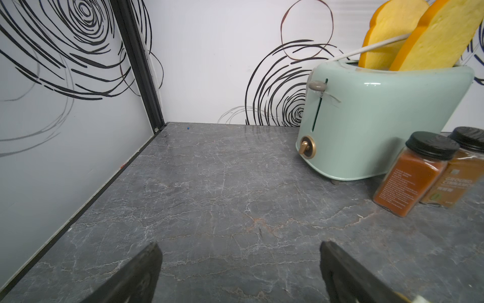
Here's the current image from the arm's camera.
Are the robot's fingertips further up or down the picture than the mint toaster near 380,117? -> down
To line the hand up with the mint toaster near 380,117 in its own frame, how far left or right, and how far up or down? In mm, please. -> 180 mm to the right, then 28 mm up
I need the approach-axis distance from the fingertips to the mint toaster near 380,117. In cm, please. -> 15.0 cm
